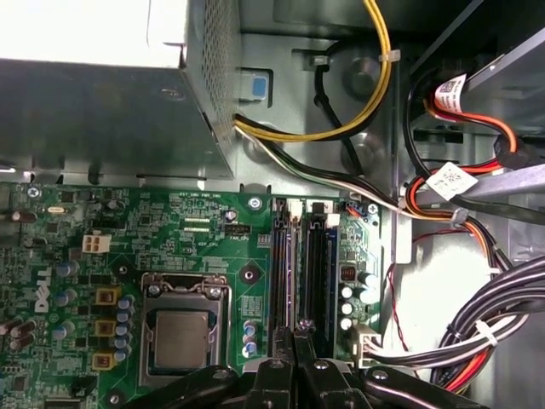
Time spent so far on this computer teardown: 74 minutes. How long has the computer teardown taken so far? 74 minutes
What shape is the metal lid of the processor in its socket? Roughly square
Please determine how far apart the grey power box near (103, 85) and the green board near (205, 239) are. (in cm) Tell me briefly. Approximately 13.7 centimeters.
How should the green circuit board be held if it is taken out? Gently, by its edges
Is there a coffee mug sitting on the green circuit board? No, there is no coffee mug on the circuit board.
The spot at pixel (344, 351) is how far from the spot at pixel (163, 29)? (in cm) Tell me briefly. Close to 18.6 centimeters.
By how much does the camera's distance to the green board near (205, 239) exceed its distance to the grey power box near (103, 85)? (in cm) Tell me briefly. Estimated 12.9 centimeters.
